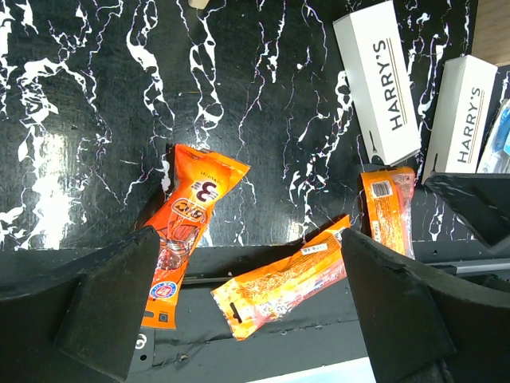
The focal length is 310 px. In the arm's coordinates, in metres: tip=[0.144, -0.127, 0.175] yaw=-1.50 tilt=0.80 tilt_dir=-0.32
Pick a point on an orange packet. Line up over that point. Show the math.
Orange packet: pixel (205, 175)
Going straight down, the gripper lands at: (198, 195)
Gap right in the image ≈ 0.008 m
Gap up in the image ≈ 0.016 m
Image right, in the arm's axes = (cos(yaw), sin(yaw)) = (cos(-1.50), sin(-1.50)) = (0.071, -0.997)
Image up, in the arm's axes = (-sin(yaw), cos(yaw)) = (0.997, 0.071)
Move = gap right × image right + gap up × image up = 0.008 × (0.071, -0.997) + 0.016 × (0.997, 0.071) = (0.017, -0.007) m
Target = tip + move = (0.144, -0.127) + (0.017, -0.007) = (0.161, -0.134) m
Distance to move = √(0.017² + (-0.007)²) = 0.018 m
Lined up to begin with (within 0.02 m)? 0.018 < 0.02, so yes
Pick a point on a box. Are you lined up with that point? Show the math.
Box: pixel (367, 32)
Going straight down, the gripper lands at: (198, 195)
Gap right in the image ≈ 0.177 m
Gap up in the image ≈ 0.161 m
Image right, in the arm's axes = (cos(yaw), sin(yaw)) = (cos(-1.50), sin(-1.50)) = (0.071, -0.997)
Image up, in the arm's axes = (-sin(yaw), cos(yaw)) = (0.997, 0.071)
Move = gap right × image right + gap up × image up = 0.177 × (0.071, -0.997) + 0.161 × (0.997, 0.071) = (0.173, -0.165) m
Target = tip + move = (0.144, -0.127) + (0.173, -0.165) = (0.317, -0.292) m
Distance to move = √(0.173² + (-0.165)²) = 0.239 m
Lined up (within 0.02 m)? 0.239 ≥ 0.02, so no
